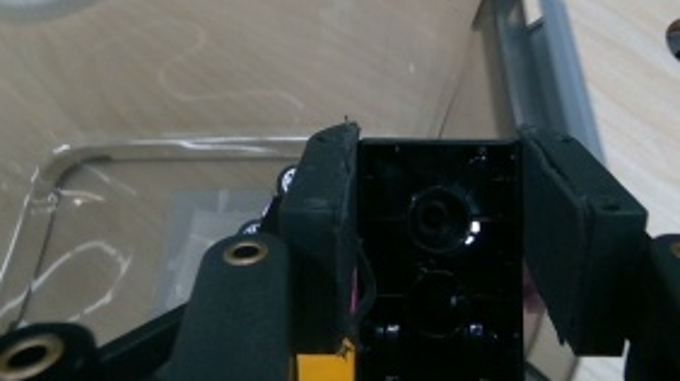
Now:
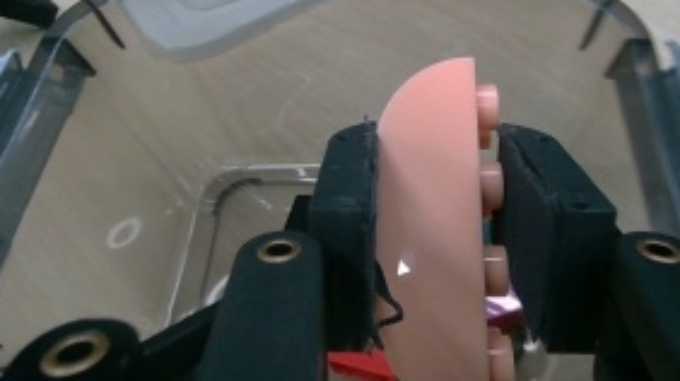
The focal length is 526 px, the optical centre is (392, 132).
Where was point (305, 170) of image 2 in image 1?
[169, 146]
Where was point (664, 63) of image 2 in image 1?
[532, 11]
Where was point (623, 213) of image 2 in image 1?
hidden
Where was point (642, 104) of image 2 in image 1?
[503, 58]
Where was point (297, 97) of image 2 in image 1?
[139, 59]
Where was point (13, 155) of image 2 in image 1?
out of view
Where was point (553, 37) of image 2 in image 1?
out of view
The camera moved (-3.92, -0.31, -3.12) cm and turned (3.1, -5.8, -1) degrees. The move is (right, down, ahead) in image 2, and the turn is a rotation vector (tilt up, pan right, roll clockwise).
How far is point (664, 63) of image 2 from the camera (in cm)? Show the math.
Match in image 1: (532, 11)
Lens distortion: small
With the camera's turn undone = (532, 11) rotated by (-3.1, 5.8, 1) degrees = (591, 40)
Disparity in x = 591 - 664 = -73 px
Pixels from centre = 591 - 392 = 199 px
Depth = (focal length * move right - pixels from centre * move ahead) / disparity = (526 * (-3.92) - 199 * (-3.12)) / (-73) = (-2061.92 - (-620.88)) / (-73) = -1441.04 / (-73) = 19.7 cm
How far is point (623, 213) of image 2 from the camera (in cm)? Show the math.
Match in image 1: hidden, so can't triangulate
Depth by eye ~ 19.4 cm
